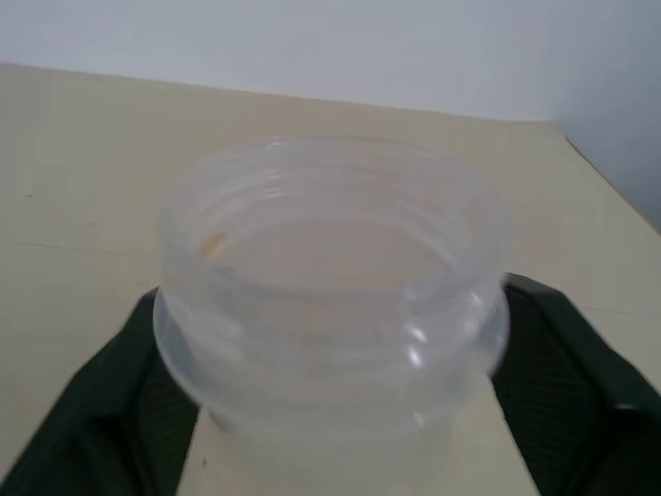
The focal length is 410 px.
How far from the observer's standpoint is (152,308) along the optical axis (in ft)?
0.245

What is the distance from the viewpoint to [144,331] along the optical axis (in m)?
0.069

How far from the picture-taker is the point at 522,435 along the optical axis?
0.075 metres

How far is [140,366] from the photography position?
6.4cm

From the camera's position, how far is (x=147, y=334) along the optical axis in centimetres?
6.9

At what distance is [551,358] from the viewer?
6.9cm
